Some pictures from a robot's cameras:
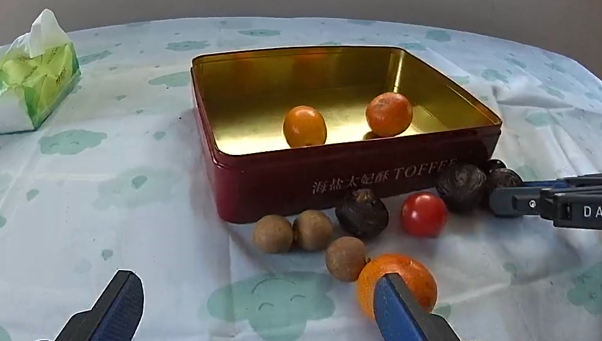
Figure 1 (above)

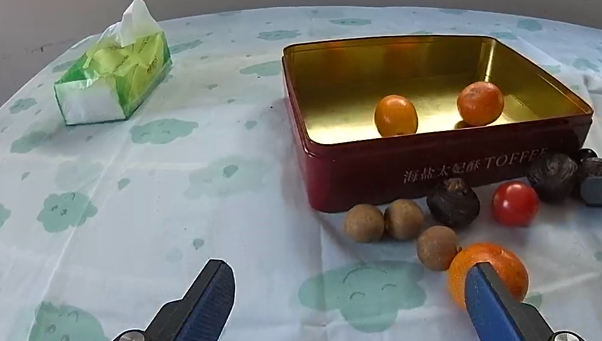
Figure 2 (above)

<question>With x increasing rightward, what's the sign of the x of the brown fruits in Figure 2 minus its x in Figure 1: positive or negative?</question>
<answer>positive</answer>
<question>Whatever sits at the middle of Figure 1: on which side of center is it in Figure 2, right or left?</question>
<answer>right</answer>
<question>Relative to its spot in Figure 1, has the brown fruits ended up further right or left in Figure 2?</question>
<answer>right</answer>
